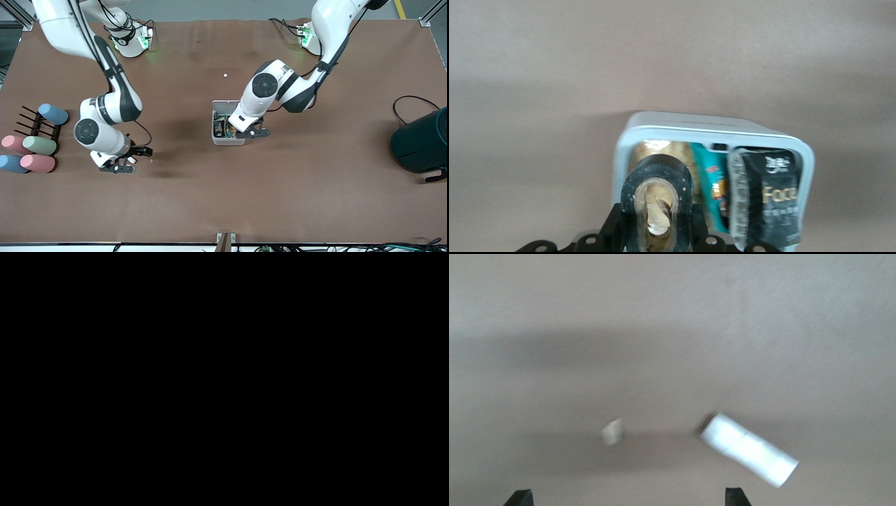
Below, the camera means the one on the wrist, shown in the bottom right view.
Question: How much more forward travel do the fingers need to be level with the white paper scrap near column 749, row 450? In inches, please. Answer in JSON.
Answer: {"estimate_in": 2.9}

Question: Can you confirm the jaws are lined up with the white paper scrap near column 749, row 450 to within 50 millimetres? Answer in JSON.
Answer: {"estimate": false}

